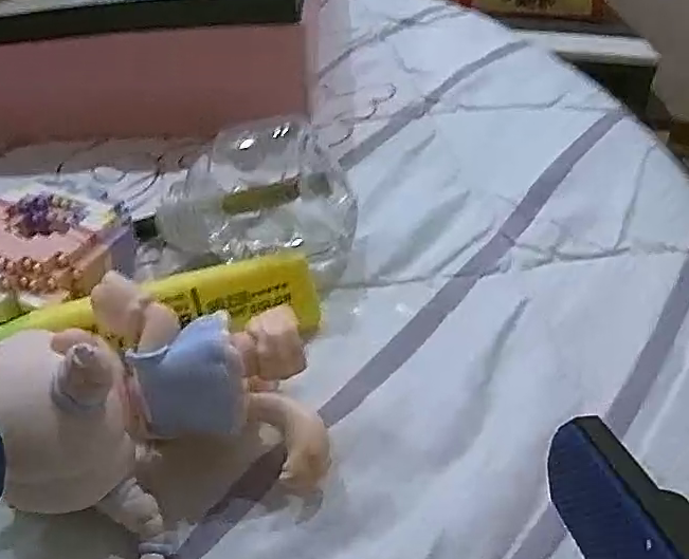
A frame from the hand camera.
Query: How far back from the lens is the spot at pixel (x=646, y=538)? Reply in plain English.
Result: The depth of the spot at pixel (x=646, y=538) is 8 centimeters.
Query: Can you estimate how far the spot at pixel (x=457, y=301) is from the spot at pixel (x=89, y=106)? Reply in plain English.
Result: The vector from the spot at pixel (x=89, y=106) to the spot at pixel (x=457, y=301) has a length of 17 centimeters.
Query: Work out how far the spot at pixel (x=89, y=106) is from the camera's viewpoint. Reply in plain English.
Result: The image puts the spot at pixel (x=89, y=106) at a depth of 24 centimeters.
